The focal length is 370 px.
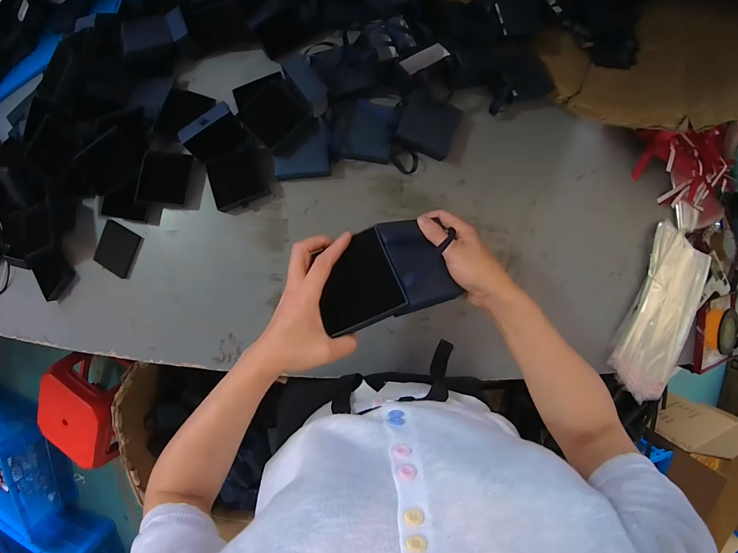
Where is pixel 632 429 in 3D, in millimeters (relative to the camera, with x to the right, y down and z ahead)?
(712, 397, 718)

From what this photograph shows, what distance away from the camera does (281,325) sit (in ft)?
1.090

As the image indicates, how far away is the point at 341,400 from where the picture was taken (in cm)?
40.7

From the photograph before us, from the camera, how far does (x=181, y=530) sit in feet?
0.710

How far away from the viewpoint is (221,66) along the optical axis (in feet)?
1.775

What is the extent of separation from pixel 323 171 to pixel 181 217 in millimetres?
253

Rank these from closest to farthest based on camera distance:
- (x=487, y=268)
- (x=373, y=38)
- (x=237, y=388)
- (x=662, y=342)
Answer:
(x=237, y=388), (x=487, y=268), (x=373, y=38), (x=662, y=342)

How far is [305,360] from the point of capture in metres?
0.330

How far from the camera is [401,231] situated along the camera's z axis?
1.248 ft

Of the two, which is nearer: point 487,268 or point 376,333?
point 487,268

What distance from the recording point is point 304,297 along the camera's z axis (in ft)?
1.107

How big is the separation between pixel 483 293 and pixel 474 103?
39.6 cm

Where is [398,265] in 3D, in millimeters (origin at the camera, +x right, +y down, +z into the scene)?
(29, -10, 355)

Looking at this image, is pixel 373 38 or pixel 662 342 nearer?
pixel 373 38

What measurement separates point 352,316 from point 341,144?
0.304m

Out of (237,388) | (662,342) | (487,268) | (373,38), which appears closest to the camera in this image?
(237,388)

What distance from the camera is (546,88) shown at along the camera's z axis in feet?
1.870

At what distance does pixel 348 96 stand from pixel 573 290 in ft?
1.732

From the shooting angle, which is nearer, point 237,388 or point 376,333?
point 237,388

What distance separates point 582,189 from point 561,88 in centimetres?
20.5

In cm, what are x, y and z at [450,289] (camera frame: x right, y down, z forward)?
(8.7, 1.4, 38.1)

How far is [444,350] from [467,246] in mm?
229

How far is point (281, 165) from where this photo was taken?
542 millimetres
